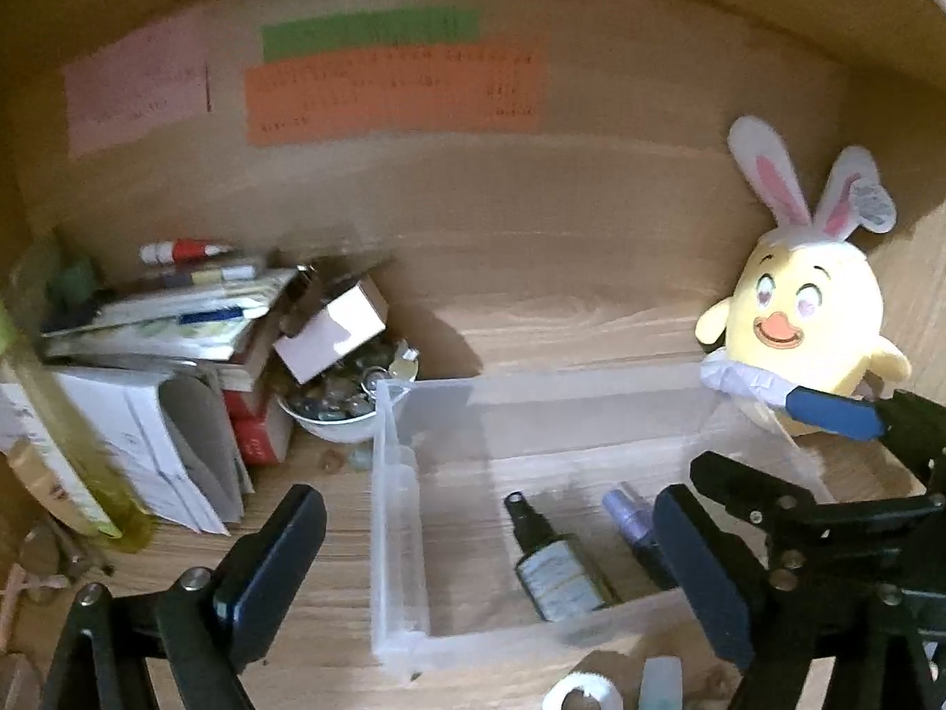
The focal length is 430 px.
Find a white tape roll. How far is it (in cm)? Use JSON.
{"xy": [596, 687], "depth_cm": 16.4}
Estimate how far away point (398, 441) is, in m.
0.278
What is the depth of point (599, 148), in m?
0.288
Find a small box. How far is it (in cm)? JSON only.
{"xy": [352, 318], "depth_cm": 26.3}
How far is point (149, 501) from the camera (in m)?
0.223
